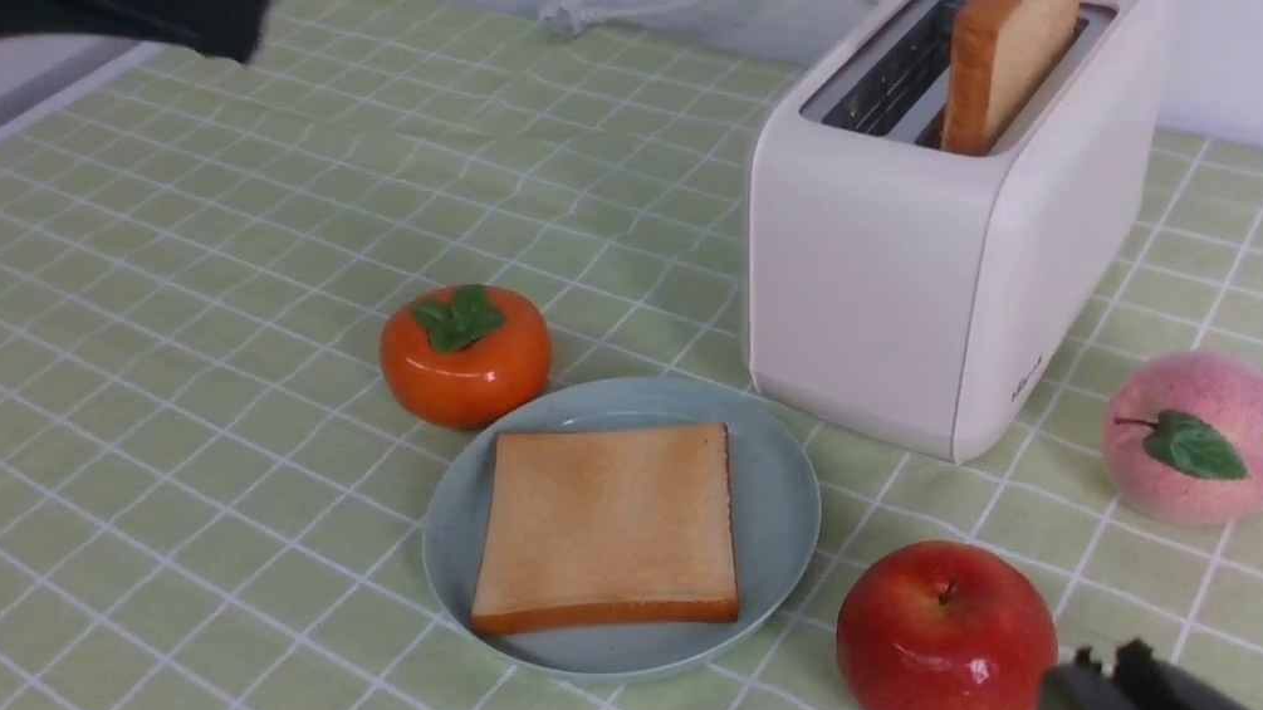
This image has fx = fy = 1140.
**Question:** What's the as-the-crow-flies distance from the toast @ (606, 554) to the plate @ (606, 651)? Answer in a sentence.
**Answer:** The distance from the toast @ (606, 554) to the plate @ (606, 651) is 4.2 cm.

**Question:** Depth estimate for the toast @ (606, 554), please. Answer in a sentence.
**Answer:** Measured from the camera, the toast @ (606, 554) is 50.3 cm away.

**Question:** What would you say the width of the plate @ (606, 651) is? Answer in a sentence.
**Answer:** Edge to edge, the plate @ (606, 651) spans 18.6 cm.

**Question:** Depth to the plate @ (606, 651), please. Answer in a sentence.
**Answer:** The plate @ (606, 651) has a depth from the camera of 49.8 cm.

